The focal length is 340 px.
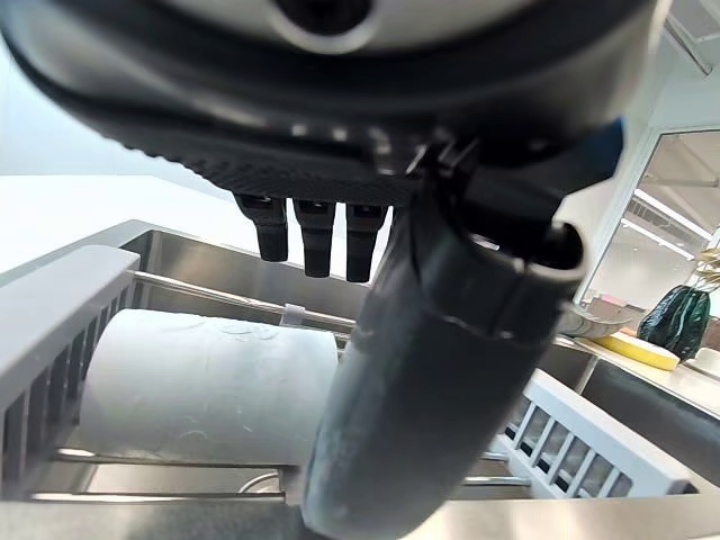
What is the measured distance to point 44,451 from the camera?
0.14 meters

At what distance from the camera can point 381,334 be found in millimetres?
60

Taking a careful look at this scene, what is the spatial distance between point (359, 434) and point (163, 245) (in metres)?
0.37

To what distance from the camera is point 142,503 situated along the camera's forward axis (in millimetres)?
93

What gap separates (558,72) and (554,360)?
0.57 metres

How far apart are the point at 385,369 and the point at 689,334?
1115mm

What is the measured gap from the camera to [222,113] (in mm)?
47

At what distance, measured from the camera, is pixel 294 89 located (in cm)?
4.4

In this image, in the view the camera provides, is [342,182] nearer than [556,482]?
Yes

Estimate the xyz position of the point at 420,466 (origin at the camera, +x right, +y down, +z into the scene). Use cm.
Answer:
(0.8, 3.4, 6.4)

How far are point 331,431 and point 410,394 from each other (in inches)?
1.02

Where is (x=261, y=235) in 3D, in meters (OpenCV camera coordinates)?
(-0.050, -0.021, 0.148)

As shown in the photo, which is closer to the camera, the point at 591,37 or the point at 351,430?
the point at 591,37

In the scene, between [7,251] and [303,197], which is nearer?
[303,197]

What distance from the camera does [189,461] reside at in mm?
145

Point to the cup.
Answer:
(204, 384)

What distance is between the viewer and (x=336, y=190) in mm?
76

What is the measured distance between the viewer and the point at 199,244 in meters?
0.37
